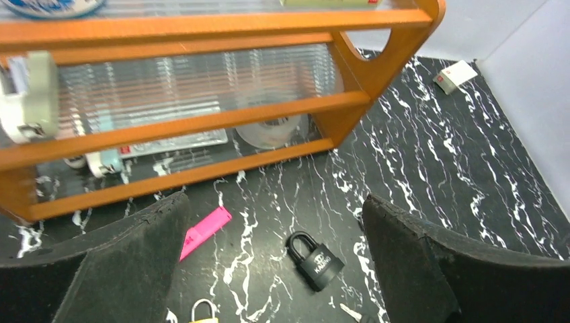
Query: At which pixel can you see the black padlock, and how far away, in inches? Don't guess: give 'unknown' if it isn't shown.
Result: column 314, row 260, 16.9 inches
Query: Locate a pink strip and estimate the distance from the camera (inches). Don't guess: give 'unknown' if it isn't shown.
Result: column 204, row 231, 16.9 inches
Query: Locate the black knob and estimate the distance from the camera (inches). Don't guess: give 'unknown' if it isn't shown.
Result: unknown
